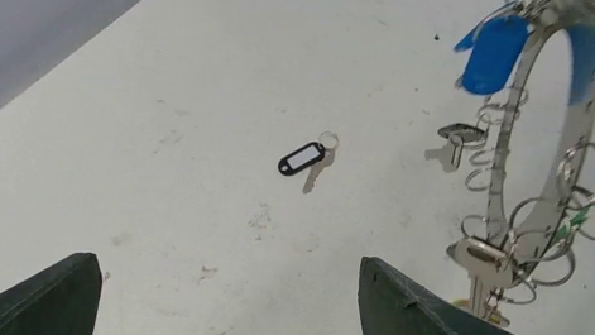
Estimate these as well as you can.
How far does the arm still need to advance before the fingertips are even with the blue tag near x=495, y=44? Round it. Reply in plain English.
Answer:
The axial distance from the jaws to the blue tag near x=495, y=44 is 13 centimeters.
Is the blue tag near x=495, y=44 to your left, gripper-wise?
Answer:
no
